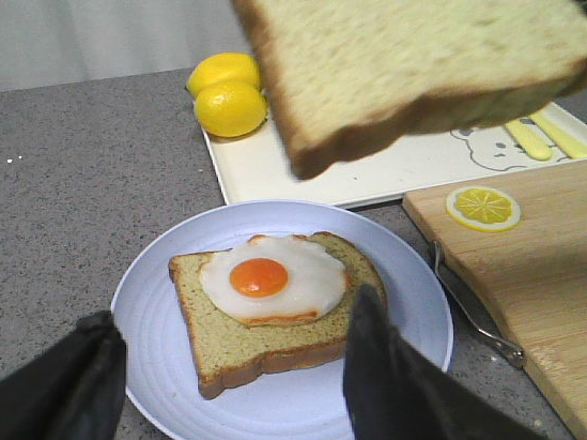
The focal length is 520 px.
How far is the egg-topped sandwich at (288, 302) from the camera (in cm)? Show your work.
True size ≈ 13.9 cm
Edge pixels: (188, 328), (381, 279)
Size in the image = √((381 - 188)² + (328 - 279)²) = 199 px
Depth = focal length × true size / size in the image = 520 × 13.9 / 199 = 36.3 cm
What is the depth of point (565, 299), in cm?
35.8
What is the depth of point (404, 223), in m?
0.45
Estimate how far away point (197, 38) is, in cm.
70.8
